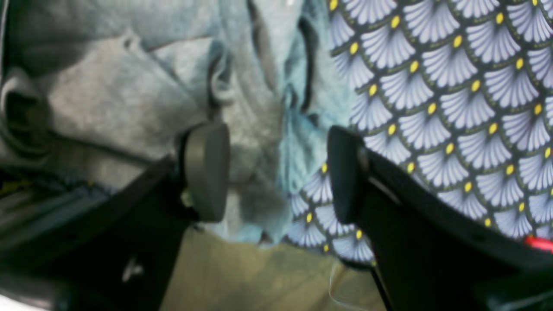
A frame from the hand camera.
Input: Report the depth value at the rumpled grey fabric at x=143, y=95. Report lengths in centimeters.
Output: 13.4cm or so.
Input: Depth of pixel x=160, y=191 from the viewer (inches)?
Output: It's 3.0in away.
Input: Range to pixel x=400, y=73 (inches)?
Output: Its depth is about 5.9in.
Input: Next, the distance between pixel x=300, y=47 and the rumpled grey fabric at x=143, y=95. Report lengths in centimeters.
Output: It's about 9.4cm.
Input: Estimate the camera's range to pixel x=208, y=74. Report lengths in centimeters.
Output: Its depth is about 13.8cm.
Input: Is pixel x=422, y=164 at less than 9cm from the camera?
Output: no
